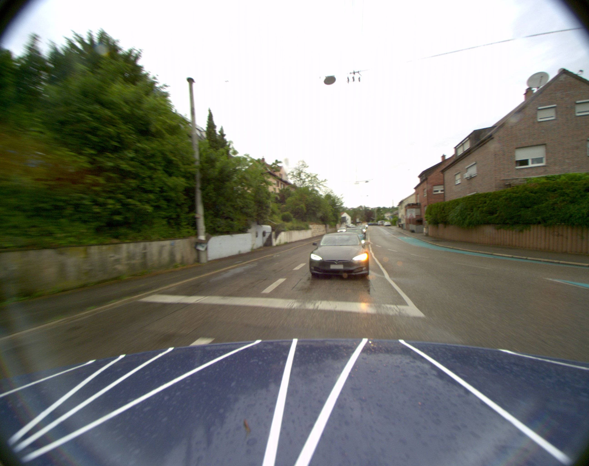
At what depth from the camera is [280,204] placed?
105ft

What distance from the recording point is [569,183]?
13267 mm

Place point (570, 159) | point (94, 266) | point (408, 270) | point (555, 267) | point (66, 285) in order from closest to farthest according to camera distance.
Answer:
point (66, 285)
point (94, 266)
point (408, 270)
point (555, 267)
point (570, 159)

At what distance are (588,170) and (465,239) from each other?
9029mm

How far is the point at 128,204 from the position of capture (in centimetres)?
728

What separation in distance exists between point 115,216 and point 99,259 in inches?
67.6

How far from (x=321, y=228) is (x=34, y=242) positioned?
1487 inches

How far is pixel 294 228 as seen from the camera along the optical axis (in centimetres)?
2743

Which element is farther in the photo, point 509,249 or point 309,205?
point 309,205

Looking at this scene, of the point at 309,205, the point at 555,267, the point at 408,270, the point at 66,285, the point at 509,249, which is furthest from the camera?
the point at 309,205

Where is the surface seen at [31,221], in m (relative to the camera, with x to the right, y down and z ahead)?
(-7.20, -0.39, 5.63)

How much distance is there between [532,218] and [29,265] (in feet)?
74.7

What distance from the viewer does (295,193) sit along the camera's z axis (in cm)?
3680

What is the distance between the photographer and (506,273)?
806 cm

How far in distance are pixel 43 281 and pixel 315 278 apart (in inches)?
300

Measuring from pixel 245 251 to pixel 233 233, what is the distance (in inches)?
84.6

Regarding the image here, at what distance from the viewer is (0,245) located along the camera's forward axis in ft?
16.4

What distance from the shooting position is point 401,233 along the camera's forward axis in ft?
123

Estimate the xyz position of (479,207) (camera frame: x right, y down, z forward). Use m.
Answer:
(14.14, -2.16, 15.89)

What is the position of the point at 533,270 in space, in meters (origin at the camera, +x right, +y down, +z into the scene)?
(10.06, 1.49, 8.75)

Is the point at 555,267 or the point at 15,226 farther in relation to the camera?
the point at 555,267

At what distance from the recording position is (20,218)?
544 cm

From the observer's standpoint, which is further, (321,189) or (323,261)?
(321,189)
